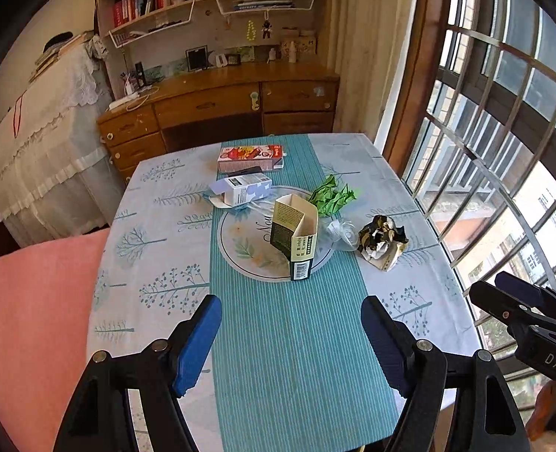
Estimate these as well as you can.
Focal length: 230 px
- farther target (the surface at column 318, row 141, the surface at column 166, row 75): the surface at column 166, row 75
- distance from camera to the surface at column 176, row 146: 1042 mm
- the surface at column 421, row 244 observed depth: 392 mm
- which farther the surface at column 219, row 243 vs the surface at column 182, row 106: the surface at column 182, row 106
- distance from camera to the surface at column 217, row 188: 431 mm
- the surface at column 219, row 243 distance from the surface at column 182, row 106: 830 mm
